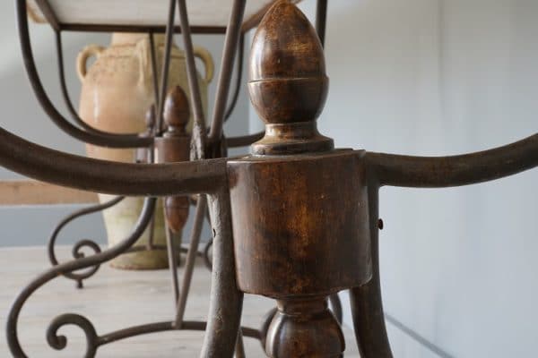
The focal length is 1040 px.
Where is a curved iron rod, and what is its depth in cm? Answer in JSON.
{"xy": [166, 328], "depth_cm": 206.6}
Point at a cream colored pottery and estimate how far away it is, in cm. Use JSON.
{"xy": [125, 114], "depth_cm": 277.5}
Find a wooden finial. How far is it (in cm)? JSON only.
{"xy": [177, 112], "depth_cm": 196.4}
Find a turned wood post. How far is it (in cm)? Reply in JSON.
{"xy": [175, 152], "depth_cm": 193.0}
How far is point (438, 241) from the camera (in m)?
1.782
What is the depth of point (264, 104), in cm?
111.2
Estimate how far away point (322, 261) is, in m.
1.095
